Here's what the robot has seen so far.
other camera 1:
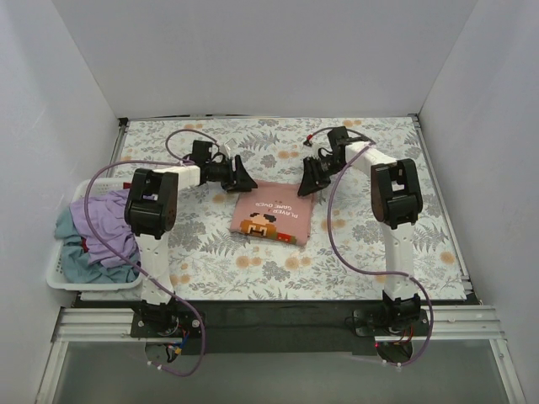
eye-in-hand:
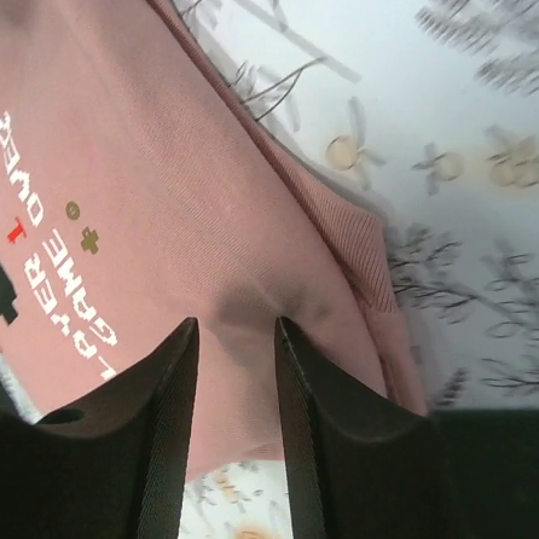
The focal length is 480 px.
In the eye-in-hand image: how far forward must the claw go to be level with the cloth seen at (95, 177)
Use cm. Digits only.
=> 6.0
